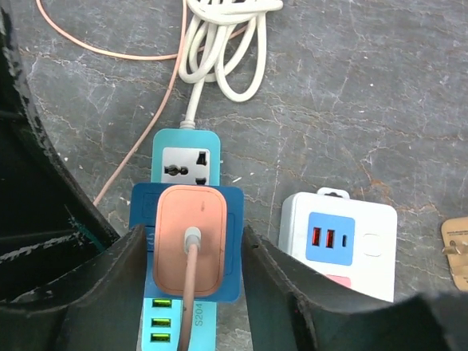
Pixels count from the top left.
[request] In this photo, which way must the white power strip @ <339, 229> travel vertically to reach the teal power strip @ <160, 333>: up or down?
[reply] Down.
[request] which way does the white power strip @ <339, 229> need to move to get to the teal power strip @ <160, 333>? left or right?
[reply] Left.
